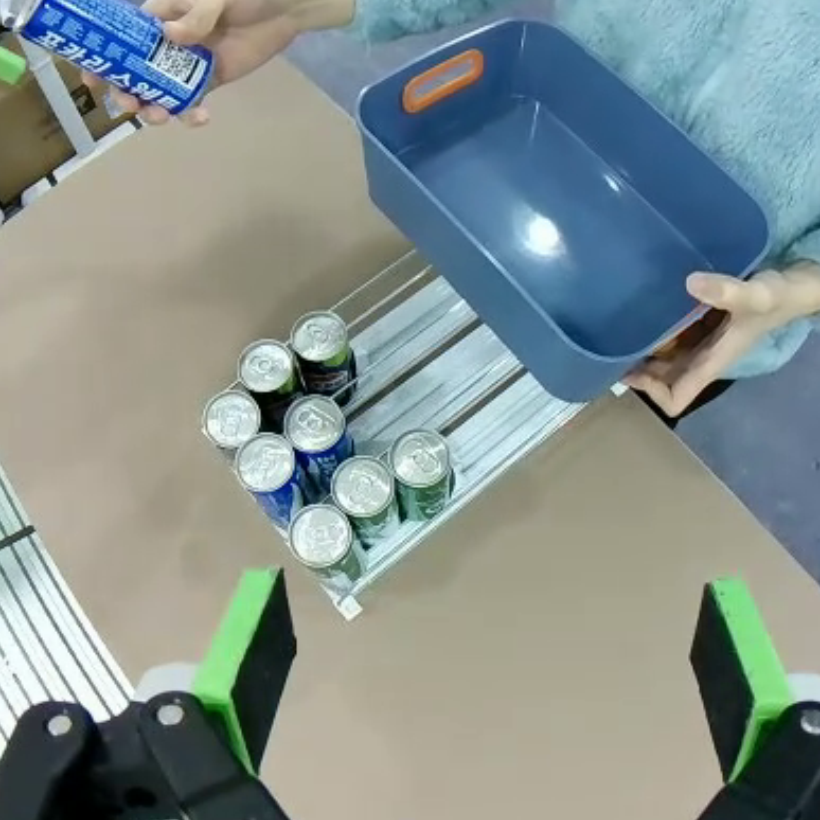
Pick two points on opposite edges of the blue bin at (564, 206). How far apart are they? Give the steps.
Physical size ≈ 29.7 cm
Edge pixels: (429, 54), (679, 327)
Size in pixels = √((679 − 429)² + (327 − 54)²) = 370 px
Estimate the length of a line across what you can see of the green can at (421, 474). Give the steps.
Physical size ≈ 4.7 cm
Edge pixels: (395, 480), (451, 469)
Size in pixels = √((451 − 395)² + (480 − 469)²) = 57 px
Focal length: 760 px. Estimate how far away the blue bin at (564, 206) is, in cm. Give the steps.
Distance from the camera = focal length × physical size ÷ size in pixels = 760 × 29.7 ÷ 370 = 61.0 cm
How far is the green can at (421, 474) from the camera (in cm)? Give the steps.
Distance from the camera = focal length × physical size ÷ size in pixels = 760 × 4.7 ÷ 57 = 62.7 cm
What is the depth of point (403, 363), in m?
0.802
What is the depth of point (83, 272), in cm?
83.7
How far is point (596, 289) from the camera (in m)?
0.607
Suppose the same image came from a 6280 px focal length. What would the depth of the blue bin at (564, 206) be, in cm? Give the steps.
Distance from the camera = focal length × physical size ÷ size in pixels = 6280 × 29.7 ÷ 370 = 504.1 cm
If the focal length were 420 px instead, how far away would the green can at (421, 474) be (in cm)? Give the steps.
Distance from the camera = focal length × physical size ÷ size in pixels = 420 × 4.7 ÷ 57 = 34.6 cm
